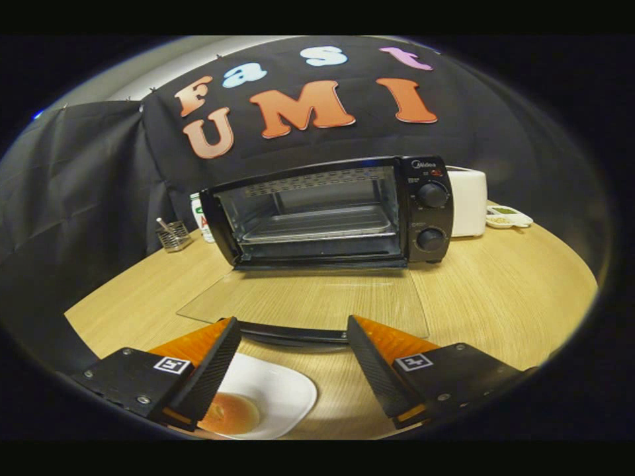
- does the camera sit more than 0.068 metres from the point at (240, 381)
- yes
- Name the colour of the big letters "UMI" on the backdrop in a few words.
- Orange
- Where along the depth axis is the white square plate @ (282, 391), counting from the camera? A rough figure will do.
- about 0.14 metres
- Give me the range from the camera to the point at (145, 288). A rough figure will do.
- about 0.40 metres
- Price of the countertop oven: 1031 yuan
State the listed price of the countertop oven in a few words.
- 1031 yuan
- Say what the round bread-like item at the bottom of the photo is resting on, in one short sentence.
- It is resting on a white plate.
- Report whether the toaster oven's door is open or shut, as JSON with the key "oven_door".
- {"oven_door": "open"}
